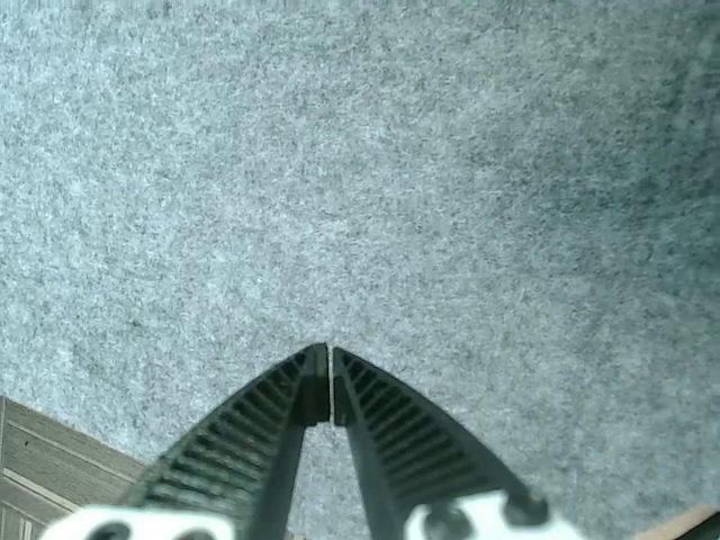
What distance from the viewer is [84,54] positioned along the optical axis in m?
0.262

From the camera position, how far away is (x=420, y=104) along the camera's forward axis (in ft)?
0.697

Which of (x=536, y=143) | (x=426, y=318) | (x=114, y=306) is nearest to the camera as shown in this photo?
(x=536, y=143)

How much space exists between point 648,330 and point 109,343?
10.44 inches

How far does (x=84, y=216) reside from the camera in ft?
0.907

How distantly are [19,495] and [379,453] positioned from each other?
1697mm

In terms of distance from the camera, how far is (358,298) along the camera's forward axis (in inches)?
9.18

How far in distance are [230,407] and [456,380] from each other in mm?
137

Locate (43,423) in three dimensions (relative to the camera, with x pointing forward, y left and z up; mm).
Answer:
(1327, 822, -398)

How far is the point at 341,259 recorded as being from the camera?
233mm

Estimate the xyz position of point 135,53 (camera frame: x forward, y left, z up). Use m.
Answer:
(0.253, 0.110, 0.108)

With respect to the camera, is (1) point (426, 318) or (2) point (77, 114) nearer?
(1) point (426, 318)

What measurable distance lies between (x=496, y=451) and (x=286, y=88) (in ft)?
0.613

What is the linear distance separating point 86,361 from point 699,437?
0.301m

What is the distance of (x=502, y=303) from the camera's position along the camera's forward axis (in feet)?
0.699

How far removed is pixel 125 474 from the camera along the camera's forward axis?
1.270 meters

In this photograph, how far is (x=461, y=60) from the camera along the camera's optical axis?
205 mm

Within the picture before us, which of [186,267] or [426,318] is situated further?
[186,267]

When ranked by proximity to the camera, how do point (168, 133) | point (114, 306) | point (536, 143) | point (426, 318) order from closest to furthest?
point (536, 143) < point (426, 318) < point (168, 133) < point (114, 306)

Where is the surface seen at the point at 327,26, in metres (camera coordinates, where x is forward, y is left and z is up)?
(0.220, 0.013, 0.106)

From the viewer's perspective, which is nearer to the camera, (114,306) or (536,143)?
(536,143)

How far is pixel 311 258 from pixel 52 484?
1461 millimetres

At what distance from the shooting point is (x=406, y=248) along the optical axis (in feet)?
0.730
